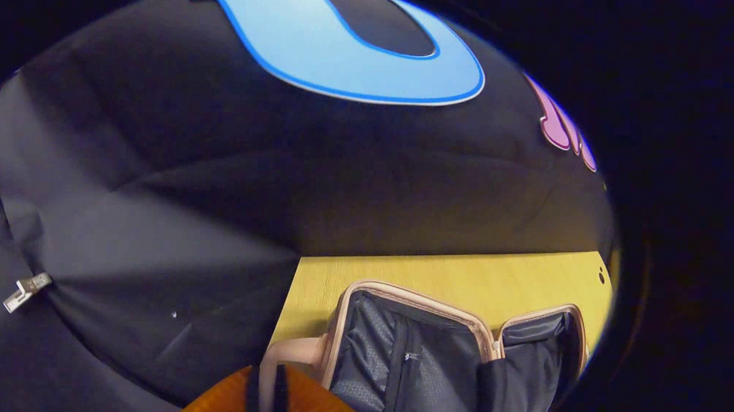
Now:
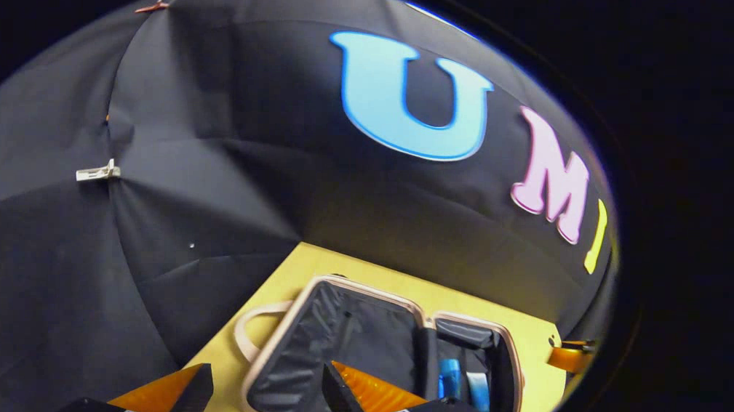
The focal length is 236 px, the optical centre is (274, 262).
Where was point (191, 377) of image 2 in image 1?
on the gripper
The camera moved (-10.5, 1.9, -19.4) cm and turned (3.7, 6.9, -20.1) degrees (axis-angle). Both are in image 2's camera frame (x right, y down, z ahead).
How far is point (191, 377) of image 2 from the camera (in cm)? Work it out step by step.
In image 1: it moves with the camera, so can't triangulate
Estimated depth ≈ 11.7 cm
